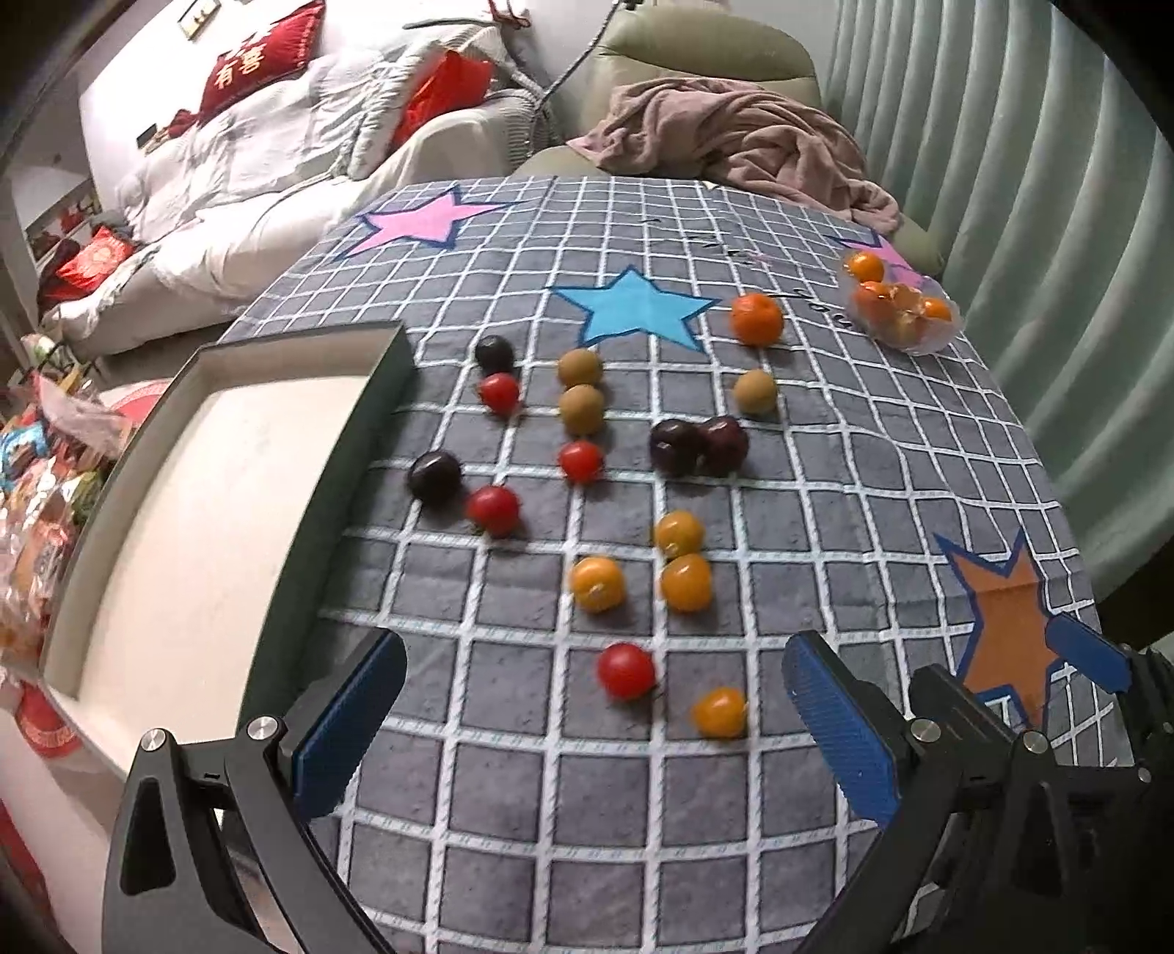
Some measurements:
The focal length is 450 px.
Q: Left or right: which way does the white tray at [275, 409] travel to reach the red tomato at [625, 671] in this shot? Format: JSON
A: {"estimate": "right"}
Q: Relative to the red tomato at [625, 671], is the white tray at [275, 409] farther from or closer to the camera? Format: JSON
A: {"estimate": "farther"}
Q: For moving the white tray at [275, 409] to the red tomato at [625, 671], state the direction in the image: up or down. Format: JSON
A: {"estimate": "down"}
